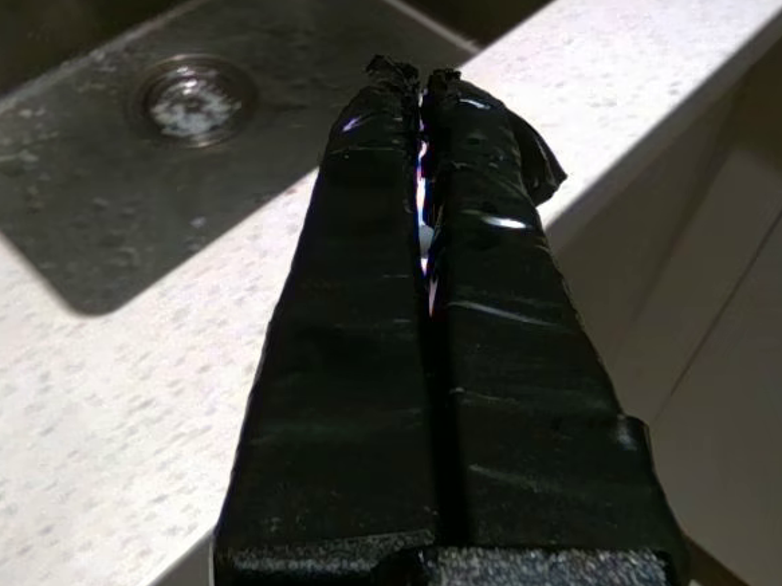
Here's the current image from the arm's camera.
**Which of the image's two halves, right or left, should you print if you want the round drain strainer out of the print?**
right

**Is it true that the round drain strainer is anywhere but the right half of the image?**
yes

